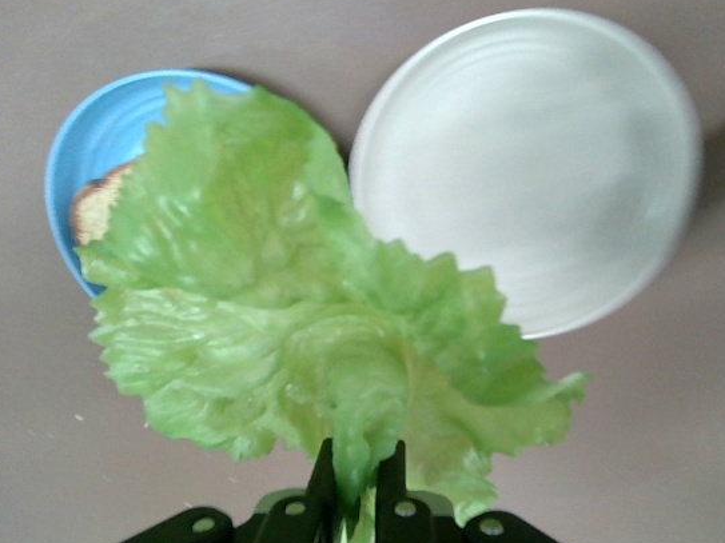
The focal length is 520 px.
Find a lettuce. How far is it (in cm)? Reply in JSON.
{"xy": [261, 322], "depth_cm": 14.4}
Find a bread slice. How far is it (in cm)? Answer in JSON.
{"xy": [92, 204], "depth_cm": 32.8}
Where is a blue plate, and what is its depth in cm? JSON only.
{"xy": [100, 135], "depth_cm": 32.2}
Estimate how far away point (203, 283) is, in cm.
13.9
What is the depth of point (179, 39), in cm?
30.3
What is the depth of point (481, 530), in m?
0.108
